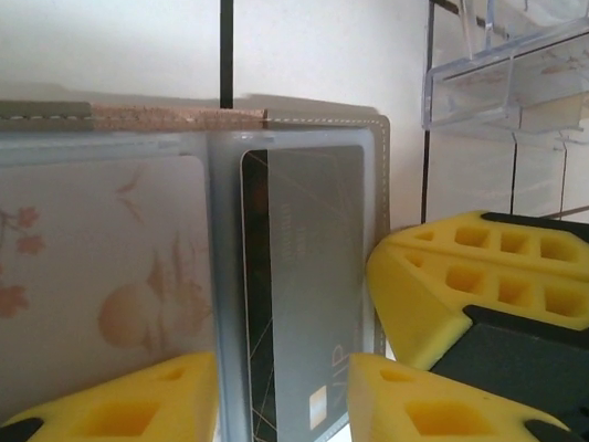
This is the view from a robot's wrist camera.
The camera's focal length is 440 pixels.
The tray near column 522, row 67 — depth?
about 6.6in

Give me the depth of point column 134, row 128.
about 3.6in

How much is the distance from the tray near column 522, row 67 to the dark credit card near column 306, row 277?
about 4.8in

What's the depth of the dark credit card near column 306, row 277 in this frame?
about 4.8in

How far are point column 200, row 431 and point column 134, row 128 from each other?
about 2.4in

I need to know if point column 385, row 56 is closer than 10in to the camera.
yes

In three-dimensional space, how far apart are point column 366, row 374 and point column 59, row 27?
about 3.4in

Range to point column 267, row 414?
about 4.6in

